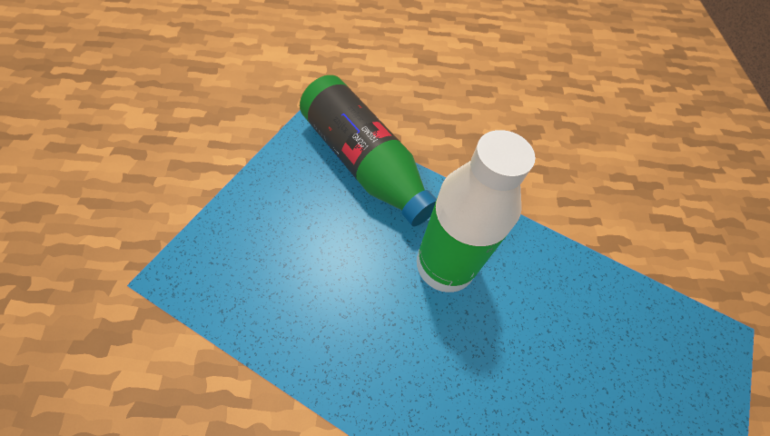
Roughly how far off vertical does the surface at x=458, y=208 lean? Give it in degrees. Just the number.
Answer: 23
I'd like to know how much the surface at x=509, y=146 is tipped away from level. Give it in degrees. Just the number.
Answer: 0
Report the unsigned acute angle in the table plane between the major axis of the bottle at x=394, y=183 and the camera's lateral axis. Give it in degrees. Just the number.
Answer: 53
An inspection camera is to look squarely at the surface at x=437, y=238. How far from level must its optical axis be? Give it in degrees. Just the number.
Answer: 0
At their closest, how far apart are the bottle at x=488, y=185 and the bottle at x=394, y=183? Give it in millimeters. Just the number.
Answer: 13
